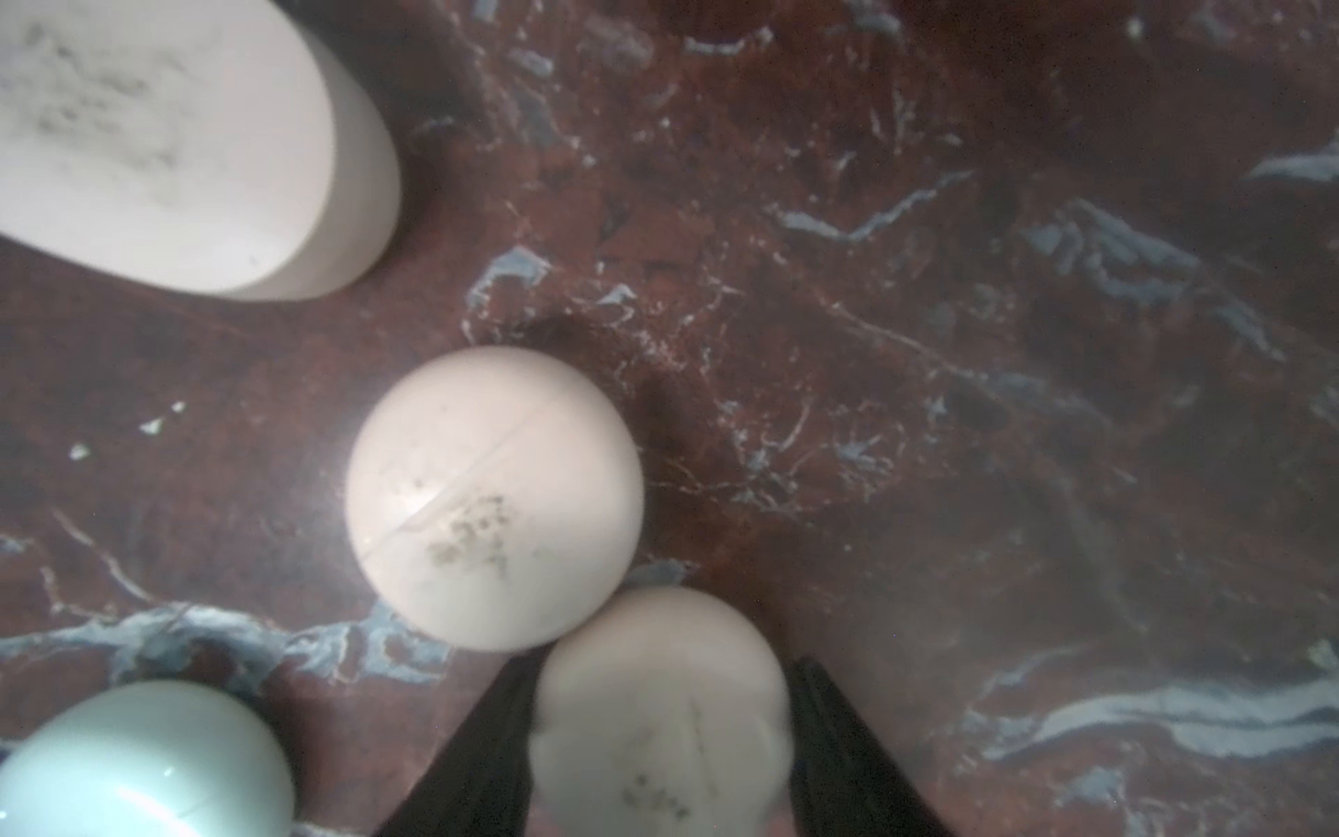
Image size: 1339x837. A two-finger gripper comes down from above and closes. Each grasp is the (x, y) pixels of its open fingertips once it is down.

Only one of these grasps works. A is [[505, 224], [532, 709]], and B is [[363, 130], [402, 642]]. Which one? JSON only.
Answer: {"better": "A", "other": "slips"}

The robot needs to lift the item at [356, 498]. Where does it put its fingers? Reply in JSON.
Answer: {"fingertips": [[340, 423], [682, 545]]}

